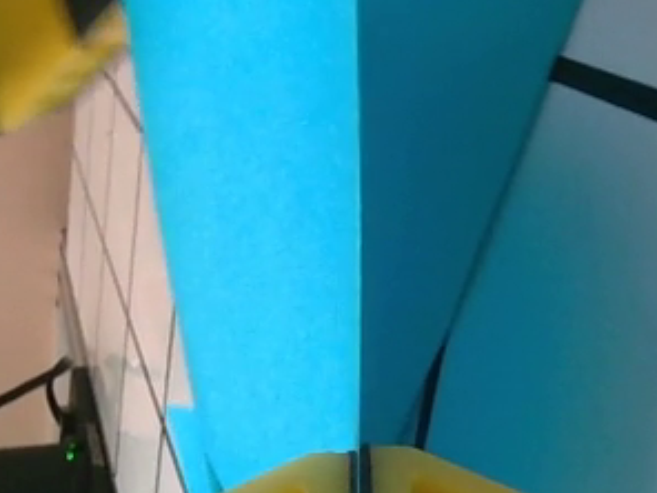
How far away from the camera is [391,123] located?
0.101 metres

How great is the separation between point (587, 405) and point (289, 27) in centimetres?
6.5

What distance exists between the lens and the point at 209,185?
0.130 m

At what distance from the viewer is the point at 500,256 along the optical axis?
0.140 meters

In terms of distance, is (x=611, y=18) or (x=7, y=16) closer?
(x=611, y=18)

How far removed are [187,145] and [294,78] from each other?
33 millimetres

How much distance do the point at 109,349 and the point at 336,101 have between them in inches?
17.97

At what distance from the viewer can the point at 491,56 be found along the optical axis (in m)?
0.110

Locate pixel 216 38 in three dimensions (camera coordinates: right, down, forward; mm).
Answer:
(-15, -27, 113)

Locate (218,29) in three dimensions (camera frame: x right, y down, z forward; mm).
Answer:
(-14, -28, 111)

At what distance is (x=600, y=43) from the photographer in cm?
11.6

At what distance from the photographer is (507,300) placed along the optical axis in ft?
0.456

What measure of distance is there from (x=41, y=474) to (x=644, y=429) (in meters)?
0.469

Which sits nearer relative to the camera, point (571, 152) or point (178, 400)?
point (571, 152)

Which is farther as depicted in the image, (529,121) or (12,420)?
(12,420)

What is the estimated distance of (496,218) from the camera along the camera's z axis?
141 mm

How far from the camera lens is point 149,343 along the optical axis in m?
0.410
